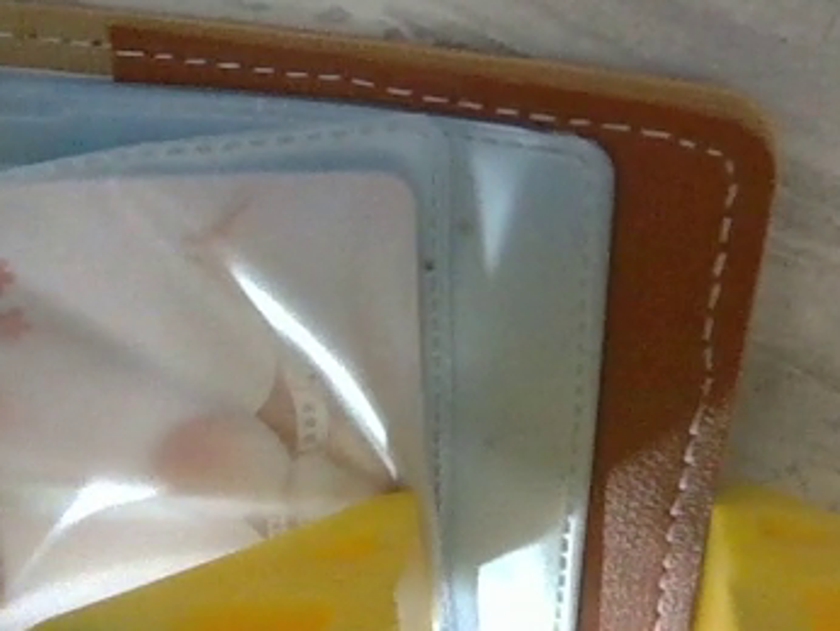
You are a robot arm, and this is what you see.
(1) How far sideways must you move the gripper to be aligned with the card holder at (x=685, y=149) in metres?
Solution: 0.010 right
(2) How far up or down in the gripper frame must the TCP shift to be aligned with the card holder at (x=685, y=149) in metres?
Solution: 0.041 up
